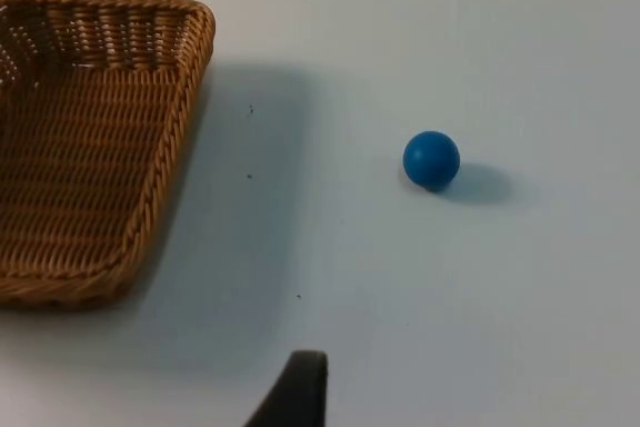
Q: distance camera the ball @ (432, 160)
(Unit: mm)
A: 481 mm.
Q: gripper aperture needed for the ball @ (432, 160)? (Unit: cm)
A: My estimate is 4.2 cm.
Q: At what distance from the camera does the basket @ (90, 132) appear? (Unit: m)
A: I'd say 0.530 m.
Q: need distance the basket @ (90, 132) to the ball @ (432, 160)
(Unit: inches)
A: Around 10.5 in, point to point.
